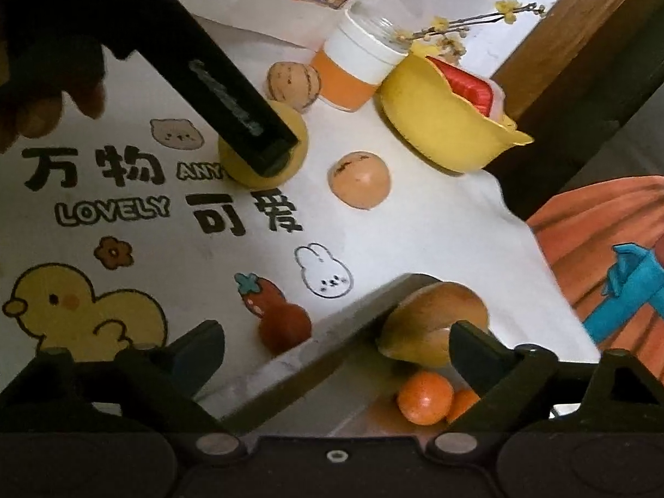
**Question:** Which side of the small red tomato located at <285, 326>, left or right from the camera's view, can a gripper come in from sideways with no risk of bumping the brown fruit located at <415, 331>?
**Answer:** left

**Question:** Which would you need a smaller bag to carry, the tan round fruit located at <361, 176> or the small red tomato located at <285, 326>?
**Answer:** the small red tomato

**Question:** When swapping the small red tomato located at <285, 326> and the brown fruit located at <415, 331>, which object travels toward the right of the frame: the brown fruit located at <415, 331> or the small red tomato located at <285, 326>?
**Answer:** the small red tomato

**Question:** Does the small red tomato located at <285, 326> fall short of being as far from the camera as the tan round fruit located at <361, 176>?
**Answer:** yes

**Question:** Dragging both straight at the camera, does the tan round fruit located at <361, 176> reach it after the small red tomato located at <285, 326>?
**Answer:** yes

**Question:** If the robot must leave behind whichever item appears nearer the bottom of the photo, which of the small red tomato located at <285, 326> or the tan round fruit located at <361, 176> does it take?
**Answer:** the tan round fruit

